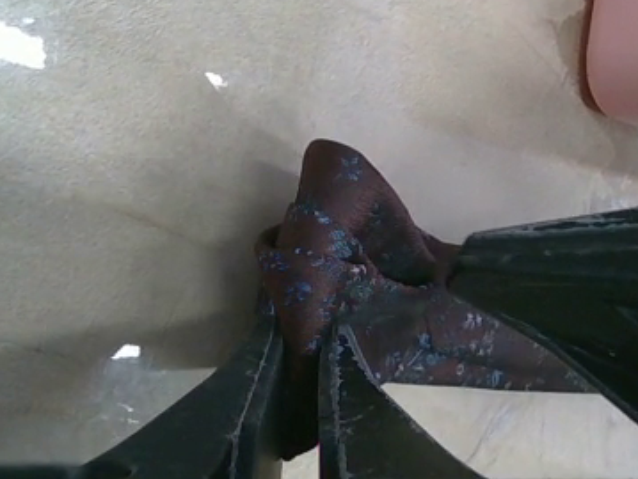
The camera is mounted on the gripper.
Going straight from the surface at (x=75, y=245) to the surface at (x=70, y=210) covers 0.8 centimetres.
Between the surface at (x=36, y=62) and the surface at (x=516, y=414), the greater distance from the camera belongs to the surface at (x=516, y=414).
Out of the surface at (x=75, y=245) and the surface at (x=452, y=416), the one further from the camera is the surface at (x=452, y=416).
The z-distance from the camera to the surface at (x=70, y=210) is 14.2 centimetres.
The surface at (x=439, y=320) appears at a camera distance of 19.1 centimetres.
